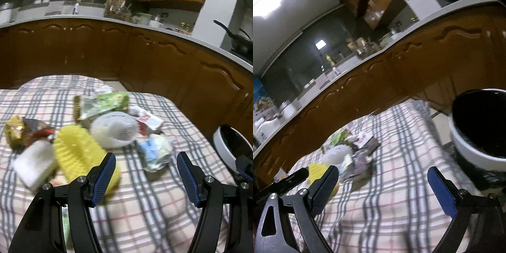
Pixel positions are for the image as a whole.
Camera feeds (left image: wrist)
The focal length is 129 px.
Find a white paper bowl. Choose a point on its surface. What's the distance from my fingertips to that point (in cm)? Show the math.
Where the fingertips would meet: pixel (145, 155), depth: about 13.1 cm
White paper bowl: pixel (114, 131), depth: about 20.9 cm
Forward = object depth - fingertip depth = 20.9 - 13.1 = 7.8 cm
Right of the fingertips: about -5.0 cm
Down from the fingertips: about -1.9 cm
Distance = sqrt(forward^2 + right^2 + down^2) = sqrt(7.8^2 + (-5.0)^2 + (-1.9)^2) = 9.5 cm
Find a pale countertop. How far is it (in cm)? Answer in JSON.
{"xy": [218, 48], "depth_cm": 55.8}
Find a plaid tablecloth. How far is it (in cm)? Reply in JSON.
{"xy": [155, 212], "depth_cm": 16.0}
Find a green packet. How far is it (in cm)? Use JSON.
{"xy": [104, 104], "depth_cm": 24.7}
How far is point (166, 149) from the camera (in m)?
0.205
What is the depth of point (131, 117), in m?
0.234
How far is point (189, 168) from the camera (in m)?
0.089
